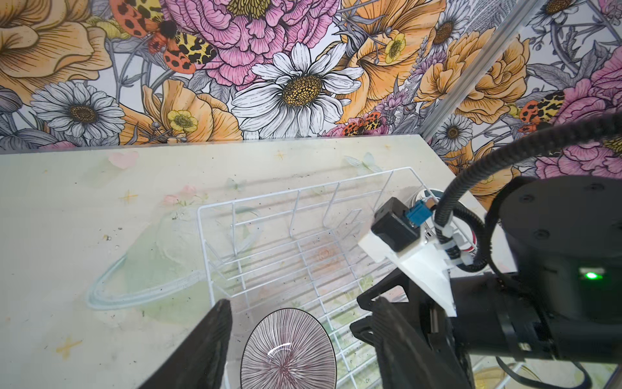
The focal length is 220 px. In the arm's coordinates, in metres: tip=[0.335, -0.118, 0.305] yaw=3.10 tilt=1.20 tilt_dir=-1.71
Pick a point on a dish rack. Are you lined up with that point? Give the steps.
Dish rack: pixel (283, 257)
Going straight down, the gripper lands at: (254, 365)
Error right in the picture: about 0.039 m
Error up in the picture: about 0.157 m
Picture right, in the arm's axes = (cos(yaw), sin(yaw)) = (cos(3.10), sin(3.10)) = (-0.999, 0.042)
Picture up, in the arm's axes = (-sin(yaw), cos(yaw)) = (-0.042, -0.999)
Move = error right * picture right + error up * picture up = 0.039 * (-0.999, 0.042) + 0.157 * (-0.042, -0.999) = (-0.046, -0.155) m
New position = tip + move = (0.335, -0.118) + (-0.046, -0.155) = (0.289, -0.273) m
Distance to move = sqrt((-0.046)^2 + (-0.155)^2) = 0.162 m
Lined up (within 0.02 m)? 0.162 >= 0.02, so no
